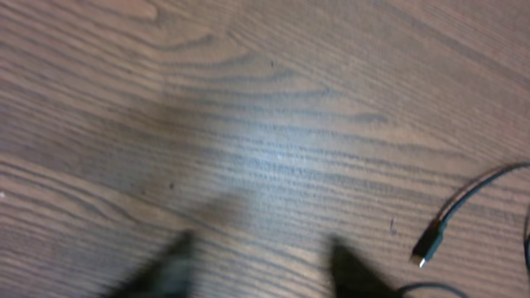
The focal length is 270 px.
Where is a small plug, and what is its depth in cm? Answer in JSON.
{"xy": [427, 244], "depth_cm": 21.1}
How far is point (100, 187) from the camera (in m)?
0.17
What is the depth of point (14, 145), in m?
0.16
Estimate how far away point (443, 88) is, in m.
0.23
